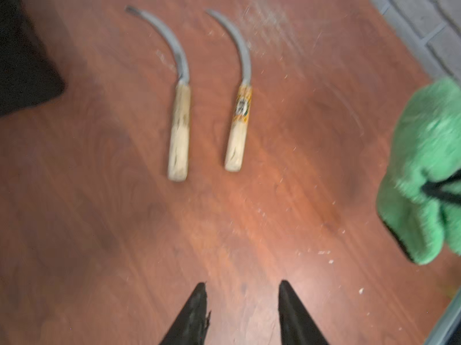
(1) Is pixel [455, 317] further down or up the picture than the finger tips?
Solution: Down
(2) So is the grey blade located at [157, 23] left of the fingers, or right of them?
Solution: Left
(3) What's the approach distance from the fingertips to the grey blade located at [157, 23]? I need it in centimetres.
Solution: 32.9 centimeters
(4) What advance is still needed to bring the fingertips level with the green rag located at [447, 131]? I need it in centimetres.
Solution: 9.2 centimeters
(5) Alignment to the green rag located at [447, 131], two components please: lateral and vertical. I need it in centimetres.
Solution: Right: 16.3 centimeters; up: 4.9 centimeters
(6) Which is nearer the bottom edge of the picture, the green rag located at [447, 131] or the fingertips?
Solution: The fingertips
